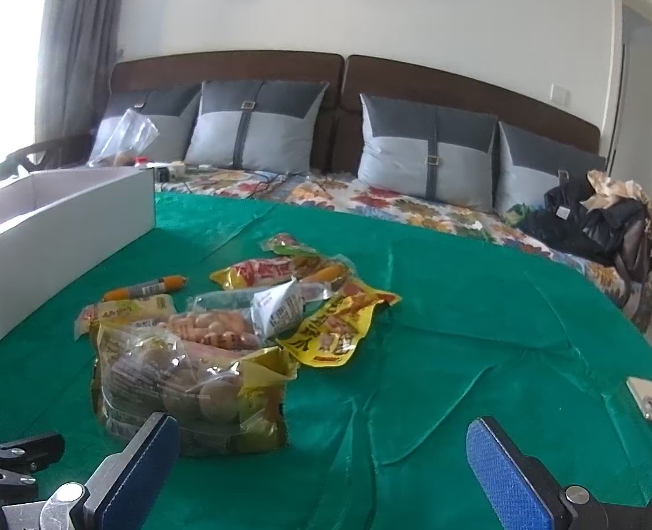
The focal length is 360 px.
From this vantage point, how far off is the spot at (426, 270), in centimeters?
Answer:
49.6
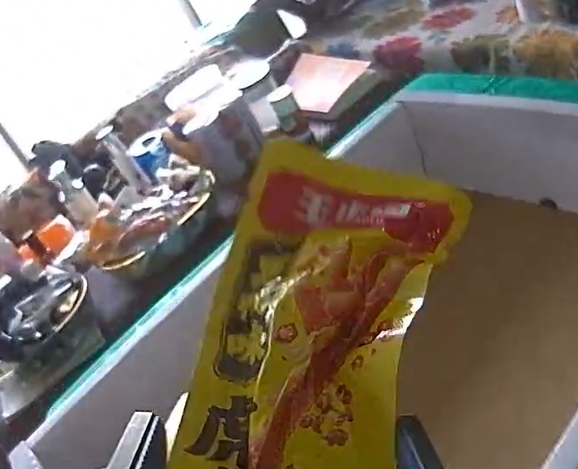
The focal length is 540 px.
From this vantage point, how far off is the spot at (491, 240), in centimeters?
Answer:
44.7
